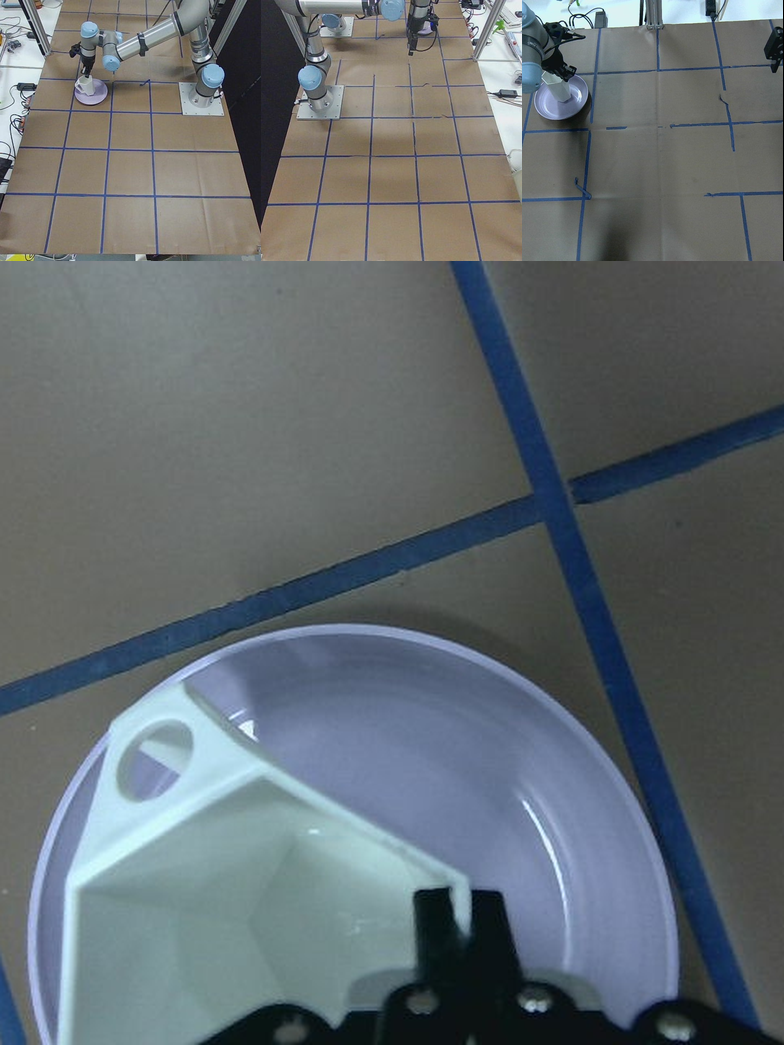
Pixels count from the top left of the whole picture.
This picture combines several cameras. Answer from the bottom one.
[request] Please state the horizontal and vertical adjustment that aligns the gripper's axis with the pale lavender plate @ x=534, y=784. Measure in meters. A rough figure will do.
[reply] right by 0.03 metres / up by 0.01 metres
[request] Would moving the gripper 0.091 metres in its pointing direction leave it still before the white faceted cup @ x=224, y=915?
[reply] no
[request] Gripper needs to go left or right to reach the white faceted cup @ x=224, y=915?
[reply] left
